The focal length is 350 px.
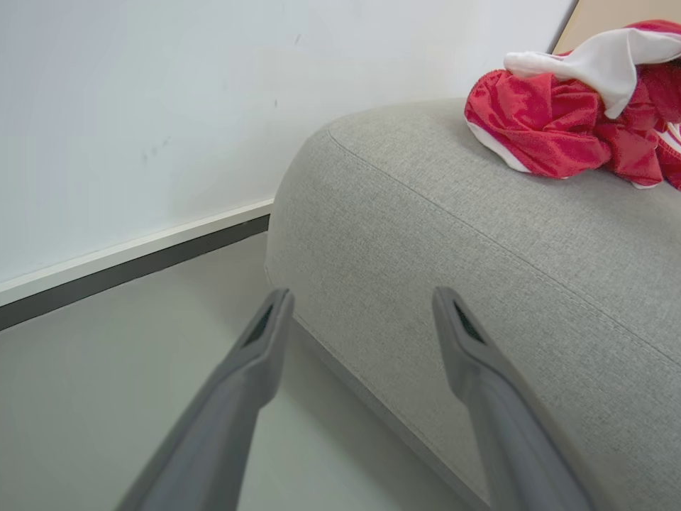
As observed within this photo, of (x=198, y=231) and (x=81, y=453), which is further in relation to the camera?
(x=198, y=231)

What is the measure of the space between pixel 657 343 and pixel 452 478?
0.815 feet

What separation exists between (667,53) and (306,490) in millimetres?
532

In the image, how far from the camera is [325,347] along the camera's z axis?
412mm

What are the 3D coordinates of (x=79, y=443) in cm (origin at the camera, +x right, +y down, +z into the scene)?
(-29.1, 21.0, 37.7)

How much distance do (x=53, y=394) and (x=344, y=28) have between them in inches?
26.60

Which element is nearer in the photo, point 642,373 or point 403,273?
point 642,373

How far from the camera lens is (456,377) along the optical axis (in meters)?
0.08

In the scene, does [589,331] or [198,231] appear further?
[198,231]

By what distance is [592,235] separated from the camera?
0.27 metres

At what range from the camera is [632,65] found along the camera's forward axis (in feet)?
0.83

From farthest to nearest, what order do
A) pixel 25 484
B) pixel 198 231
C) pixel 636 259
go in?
pixel 198 231, pixel 25 484, pixel 636 259

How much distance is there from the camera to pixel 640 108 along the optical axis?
0.914 feet

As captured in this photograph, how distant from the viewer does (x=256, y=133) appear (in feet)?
1.92

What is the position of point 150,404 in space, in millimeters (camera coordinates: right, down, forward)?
(-236, 185, 426)

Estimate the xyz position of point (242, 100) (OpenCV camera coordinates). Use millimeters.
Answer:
(-147, -234, 534)

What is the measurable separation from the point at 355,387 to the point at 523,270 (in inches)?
9.76

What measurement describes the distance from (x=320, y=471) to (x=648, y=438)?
13.06 inches

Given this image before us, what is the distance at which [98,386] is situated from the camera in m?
0.43

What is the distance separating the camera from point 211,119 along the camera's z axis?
1.689 feet

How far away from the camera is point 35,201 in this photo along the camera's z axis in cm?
41.0

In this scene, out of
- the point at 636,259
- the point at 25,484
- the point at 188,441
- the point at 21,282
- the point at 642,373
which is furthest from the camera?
the point at 21,282

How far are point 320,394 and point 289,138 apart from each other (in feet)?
1.47
